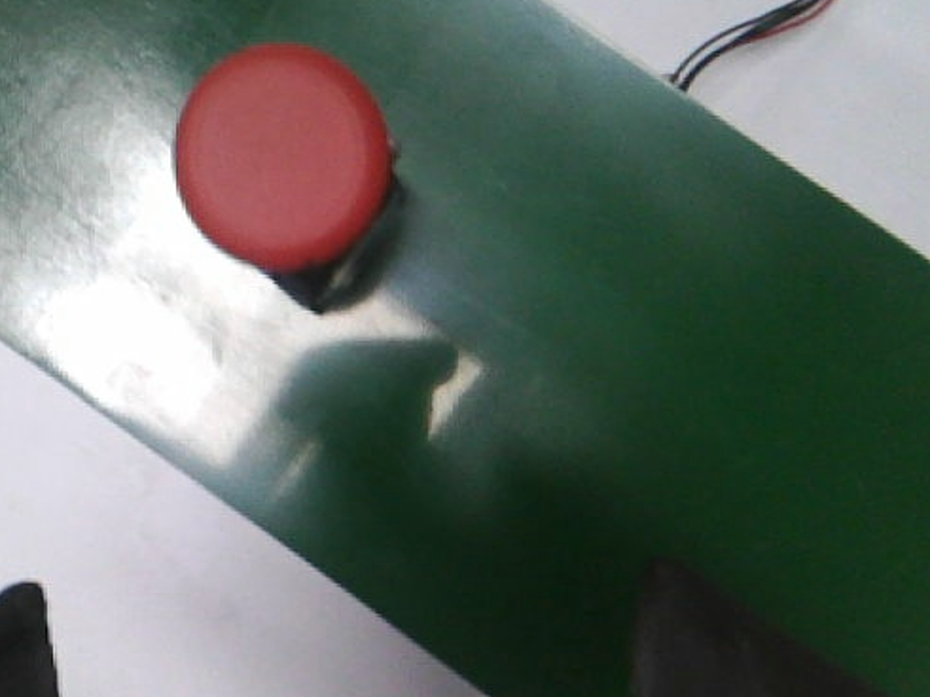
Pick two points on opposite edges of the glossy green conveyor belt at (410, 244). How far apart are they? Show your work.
True size ~ 14.5 cm
Endpoints: (227, 499), (569, 25)
Size in the image = sqrt((569 - 227)**2 + (499 - 25)**2) = 584 px
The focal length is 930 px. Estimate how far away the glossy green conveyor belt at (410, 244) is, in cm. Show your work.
Distance from the camera = focal length * true size / size in the image = 930 * 14.5 / 584 = 23.1 cm
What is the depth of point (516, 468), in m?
0.233
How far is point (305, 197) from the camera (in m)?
0.145
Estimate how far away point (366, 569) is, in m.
0.236
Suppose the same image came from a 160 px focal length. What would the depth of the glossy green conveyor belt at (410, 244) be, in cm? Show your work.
Distance from the camera = focal length * true size / size in the image = 160 * 14.5 / 584 = 4.0 cm
